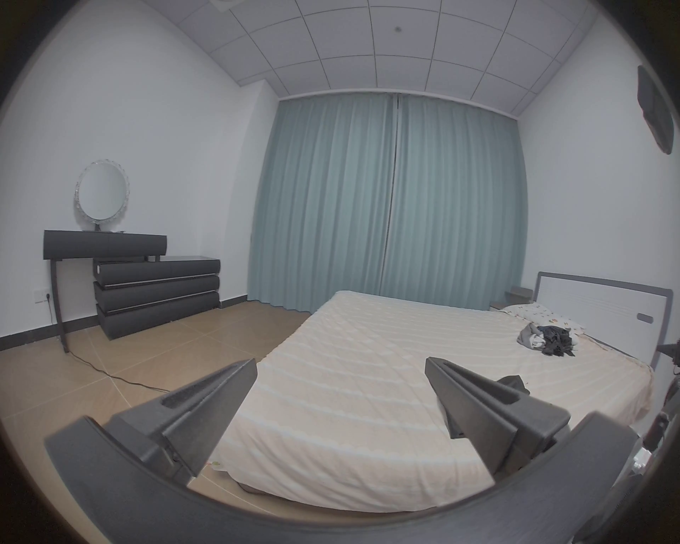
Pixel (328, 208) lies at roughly 1.98 m from the camera.
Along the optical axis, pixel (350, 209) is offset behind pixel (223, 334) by 0.63 m.
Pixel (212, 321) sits 1.49 m from the camera.
